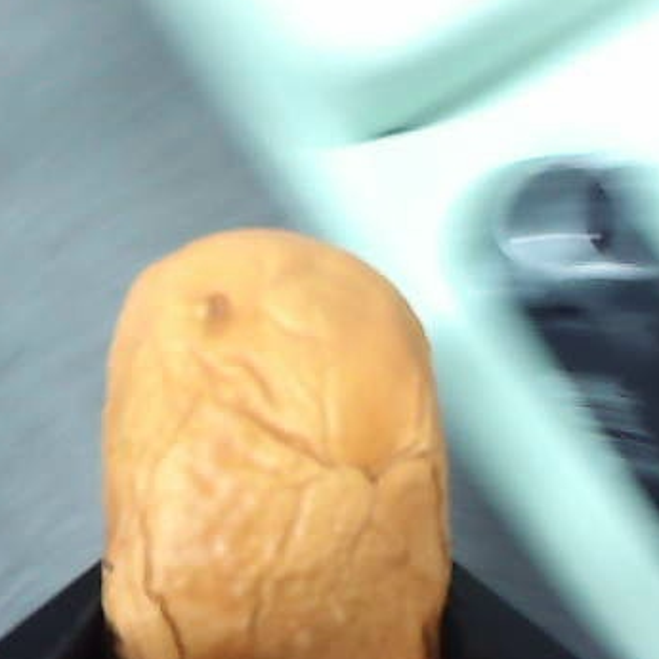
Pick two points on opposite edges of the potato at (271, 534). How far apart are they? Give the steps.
True size ≈ 4.2 cm
Edge pixels: (107, 534), (447, 534)
Size in the image = 447 − 107 = 340 px
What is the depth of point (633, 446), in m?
0.203
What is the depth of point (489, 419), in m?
0.209
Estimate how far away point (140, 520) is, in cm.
10.0
